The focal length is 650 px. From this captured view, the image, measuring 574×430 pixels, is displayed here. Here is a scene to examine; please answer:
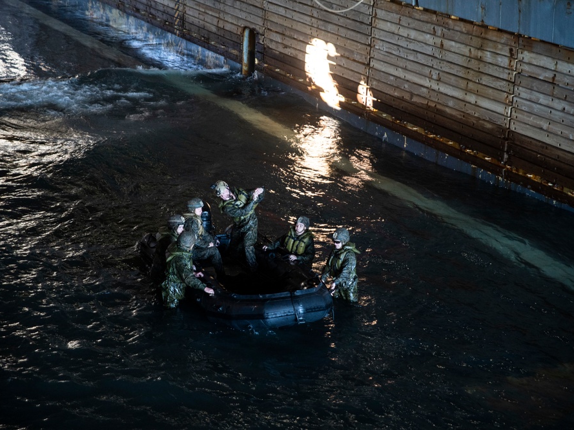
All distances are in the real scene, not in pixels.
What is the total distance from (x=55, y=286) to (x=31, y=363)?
1784 mm

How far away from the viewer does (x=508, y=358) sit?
8.79m

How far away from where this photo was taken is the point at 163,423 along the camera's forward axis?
7.49m

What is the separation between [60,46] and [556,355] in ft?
63.7

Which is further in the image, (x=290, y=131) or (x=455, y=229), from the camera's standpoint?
(x=290, y=131)

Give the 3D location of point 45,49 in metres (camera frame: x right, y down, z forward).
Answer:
(-8.21, -5.64, 21.88)

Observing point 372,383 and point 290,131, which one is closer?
point 372,383

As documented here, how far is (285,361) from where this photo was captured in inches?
338

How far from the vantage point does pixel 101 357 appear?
845 centimetres

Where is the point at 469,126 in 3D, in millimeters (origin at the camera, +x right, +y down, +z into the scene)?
(3862, -1877, 13768)

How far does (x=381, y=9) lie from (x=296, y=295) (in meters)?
8.97

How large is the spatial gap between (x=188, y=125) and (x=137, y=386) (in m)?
9.49

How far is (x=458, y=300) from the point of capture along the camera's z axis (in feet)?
32.8

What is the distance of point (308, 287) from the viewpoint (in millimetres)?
8911

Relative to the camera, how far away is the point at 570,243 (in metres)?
11.6

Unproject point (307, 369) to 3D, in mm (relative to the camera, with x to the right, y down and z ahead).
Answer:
(262, 2029, 8473)

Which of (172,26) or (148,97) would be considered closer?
(148,97)

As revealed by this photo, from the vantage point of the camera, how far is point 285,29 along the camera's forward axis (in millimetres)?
18407

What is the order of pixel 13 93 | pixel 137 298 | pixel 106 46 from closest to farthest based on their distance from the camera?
pixel 137 298 → pixel 13 93 → pixel 106 46

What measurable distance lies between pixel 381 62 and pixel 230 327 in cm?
895

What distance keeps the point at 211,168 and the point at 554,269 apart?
23.6ft

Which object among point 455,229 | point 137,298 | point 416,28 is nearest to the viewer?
point 137,298

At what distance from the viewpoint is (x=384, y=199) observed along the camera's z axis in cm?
1324
